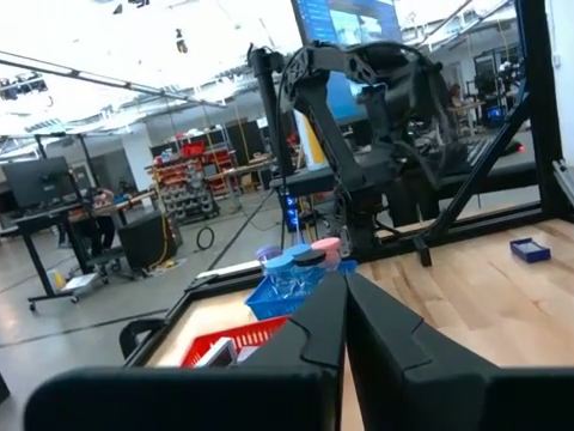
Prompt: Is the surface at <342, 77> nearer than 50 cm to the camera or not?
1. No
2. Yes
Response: 1

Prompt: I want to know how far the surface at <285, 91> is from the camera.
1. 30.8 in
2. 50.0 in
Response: 1

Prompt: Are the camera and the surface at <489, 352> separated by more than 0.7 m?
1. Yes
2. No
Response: 2

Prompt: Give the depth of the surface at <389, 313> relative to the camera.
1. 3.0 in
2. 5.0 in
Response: 1

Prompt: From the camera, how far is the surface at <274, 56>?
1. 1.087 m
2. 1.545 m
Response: 1

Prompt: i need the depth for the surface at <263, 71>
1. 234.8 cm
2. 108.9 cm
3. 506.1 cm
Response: 2

